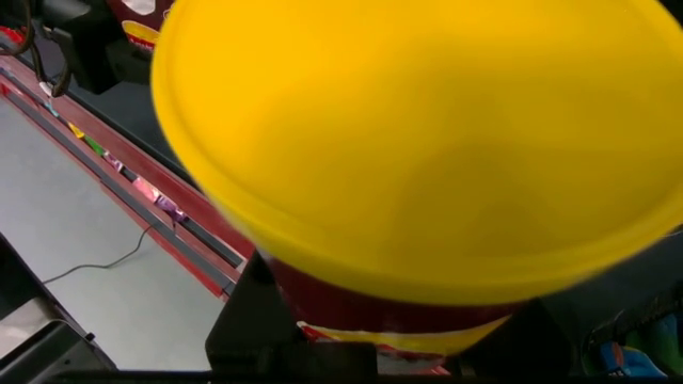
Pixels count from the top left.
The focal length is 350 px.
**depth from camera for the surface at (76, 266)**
Close to 138.8 cm.

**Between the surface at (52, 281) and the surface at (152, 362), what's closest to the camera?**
the surface at (152, 362)

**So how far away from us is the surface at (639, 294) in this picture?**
25.9 cm or so.

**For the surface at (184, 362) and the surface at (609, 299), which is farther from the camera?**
The surface at (184, 362) is farther.

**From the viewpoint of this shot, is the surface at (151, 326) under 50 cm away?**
nope

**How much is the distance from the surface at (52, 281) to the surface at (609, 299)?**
It comes to 175.5 cm.

